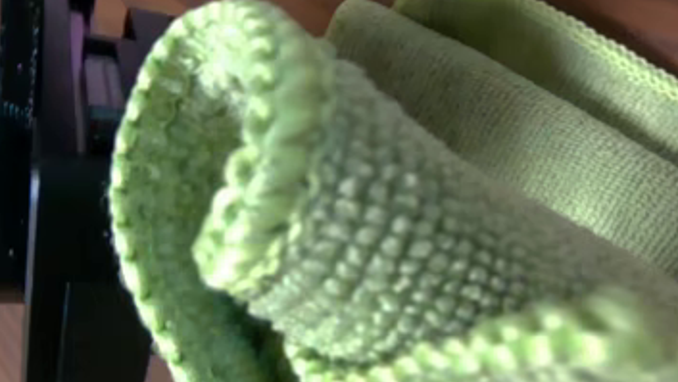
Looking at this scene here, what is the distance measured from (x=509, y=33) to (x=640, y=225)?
68 millimetres

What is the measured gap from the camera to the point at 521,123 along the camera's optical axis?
168 millimetres

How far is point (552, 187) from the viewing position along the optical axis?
0.526ft

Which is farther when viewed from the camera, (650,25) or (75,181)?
(650,25)

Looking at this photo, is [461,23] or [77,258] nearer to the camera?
[77,258]

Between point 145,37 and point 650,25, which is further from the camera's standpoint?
point 650,25

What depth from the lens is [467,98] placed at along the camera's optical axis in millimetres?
177

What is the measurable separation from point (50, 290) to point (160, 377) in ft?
0.468

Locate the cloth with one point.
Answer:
(492, 290)

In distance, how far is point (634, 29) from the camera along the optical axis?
17.5 cm

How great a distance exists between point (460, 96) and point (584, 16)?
0.142 ft

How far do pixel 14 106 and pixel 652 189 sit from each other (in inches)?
5.40

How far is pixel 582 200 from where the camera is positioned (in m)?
0.155

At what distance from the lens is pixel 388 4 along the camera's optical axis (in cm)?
21.6

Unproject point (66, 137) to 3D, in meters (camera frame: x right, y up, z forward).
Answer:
(-0.041, 0.008, 0.094)

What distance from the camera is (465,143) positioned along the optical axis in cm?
17.5

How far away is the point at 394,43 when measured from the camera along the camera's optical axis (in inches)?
7.55

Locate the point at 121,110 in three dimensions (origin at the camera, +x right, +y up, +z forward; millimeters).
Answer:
(-37, 13, 106)
